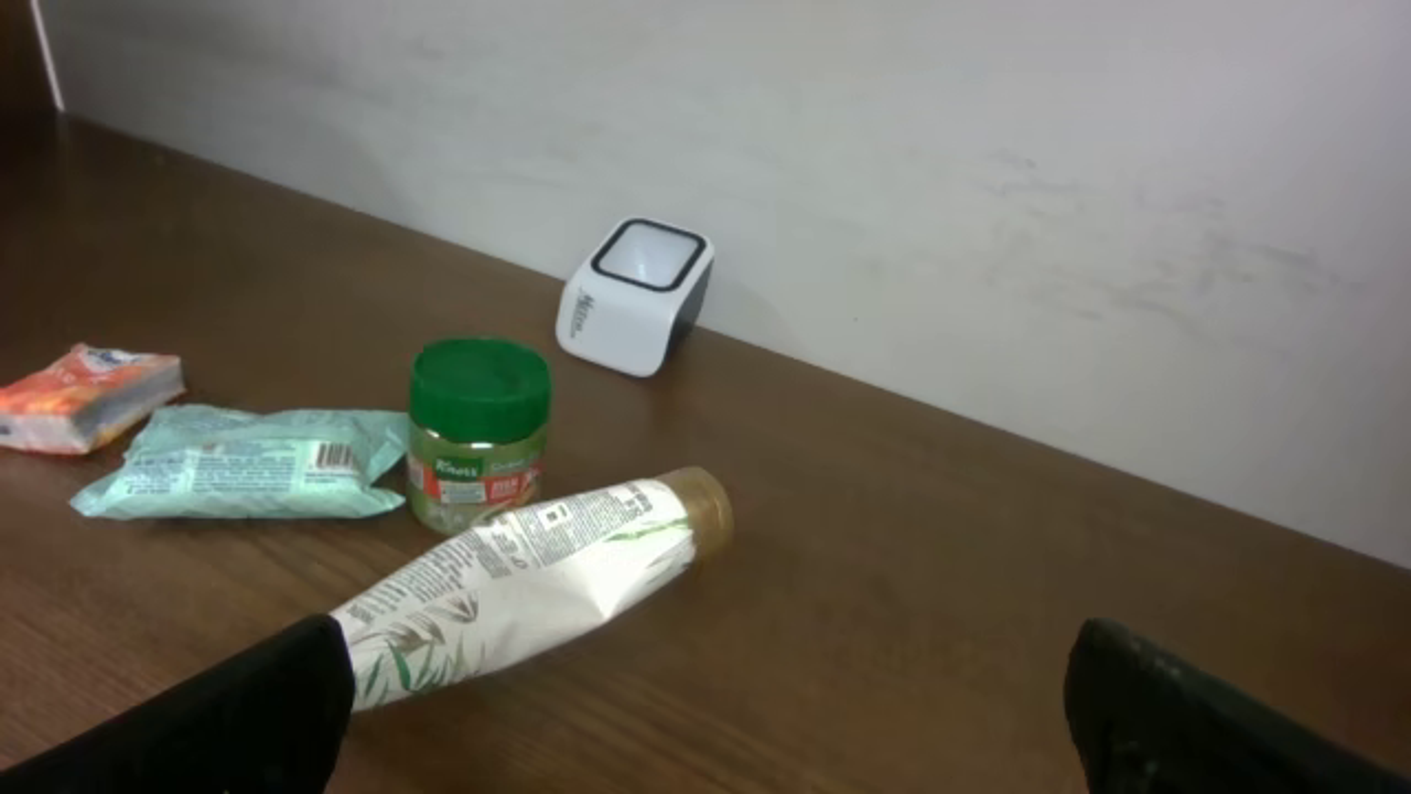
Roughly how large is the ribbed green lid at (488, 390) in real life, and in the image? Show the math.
True span ~ 6.2 cm
Edge pixels: (411, 390), (550, 390)
Span in pixels = 550 - 411 = 139 px
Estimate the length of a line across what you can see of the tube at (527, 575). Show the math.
True span ~ 6.1 cm
Edge pixels: (500, 514), (558, 642)
Span in pixels = sqrt((558 - 500)**2 + (642 - 514)**2) = 141 px
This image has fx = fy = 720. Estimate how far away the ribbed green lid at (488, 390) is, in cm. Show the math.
Depth = focal length * true span / span in pixels = 720 * 6.2 / 139 = 32.1 cm
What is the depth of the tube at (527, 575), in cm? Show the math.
Depth = focal length * true span / span in pixels = 720 * 6.1 / 141 = 31.1 cm
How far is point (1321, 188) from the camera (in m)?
0.47
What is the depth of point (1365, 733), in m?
0.37
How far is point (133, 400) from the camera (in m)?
0.37
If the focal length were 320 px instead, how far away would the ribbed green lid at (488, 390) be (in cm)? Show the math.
Depth = focal length * true span / span in pixels = 320 * 6.2 / 139 = 14.3 cm
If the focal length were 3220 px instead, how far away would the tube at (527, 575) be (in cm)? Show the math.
Depth = focal length * true span / span in pixels = 3220 * 6.1 / 141 = 139.3 cm
